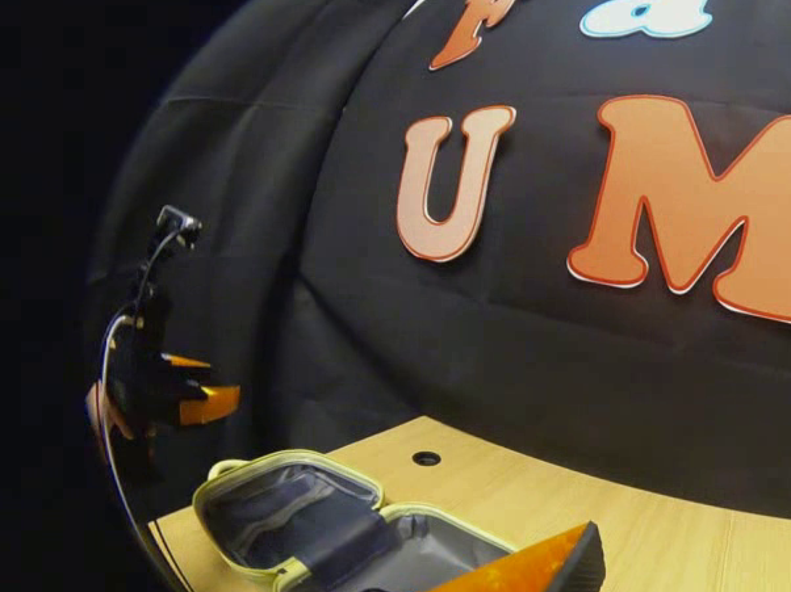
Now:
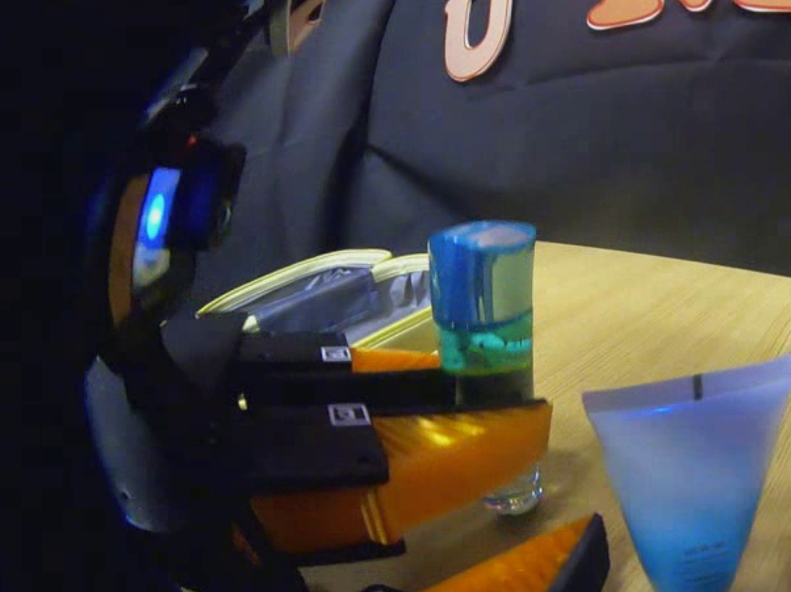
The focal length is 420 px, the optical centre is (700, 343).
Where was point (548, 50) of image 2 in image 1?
[519, 269]
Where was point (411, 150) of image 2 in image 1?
[348, 302]
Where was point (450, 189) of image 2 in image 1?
[387, 363]
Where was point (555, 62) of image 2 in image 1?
[524, 289]
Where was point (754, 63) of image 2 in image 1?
[712, 356]
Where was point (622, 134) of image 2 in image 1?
[579, 384]
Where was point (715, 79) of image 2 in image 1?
[675, 362]
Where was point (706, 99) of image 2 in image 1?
[663, 377]
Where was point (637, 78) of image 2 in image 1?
[603, 339]
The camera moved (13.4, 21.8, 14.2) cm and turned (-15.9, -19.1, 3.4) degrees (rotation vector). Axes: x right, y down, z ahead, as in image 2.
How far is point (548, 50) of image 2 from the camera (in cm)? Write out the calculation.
Same point in image 1: (519, 269)
Lens distortion: too large to triangulate
Depth by eye ≈ 44.5 cm
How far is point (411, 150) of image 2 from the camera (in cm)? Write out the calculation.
Same point in image 1: (348, 302)
Lens distortion: too large to triangulate
Depth by eye ≈ 66.0 cm
